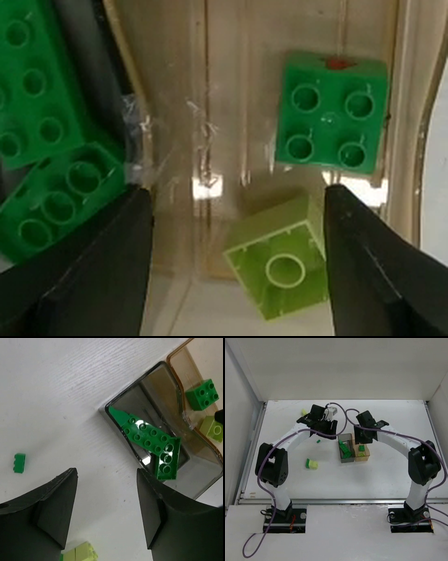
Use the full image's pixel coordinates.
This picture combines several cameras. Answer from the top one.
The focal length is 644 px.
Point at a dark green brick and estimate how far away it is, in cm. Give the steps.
Pixel: (330, 107)
Opposite edges: (327, 168), (338, 57)
Apparent size = √((338 - 327)² + (168 - 57)²) = 112 px
Physical size ≈ 3.5 cm
Distance from the camera = focal length × physical size / apparent size = 644 × 3.5 / 112 = 20.1 cm
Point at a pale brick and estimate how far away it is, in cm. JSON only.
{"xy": [281, 261], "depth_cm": 21.4}
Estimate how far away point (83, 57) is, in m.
0.22
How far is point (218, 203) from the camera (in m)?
0.23
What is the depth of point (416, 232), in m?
0.23
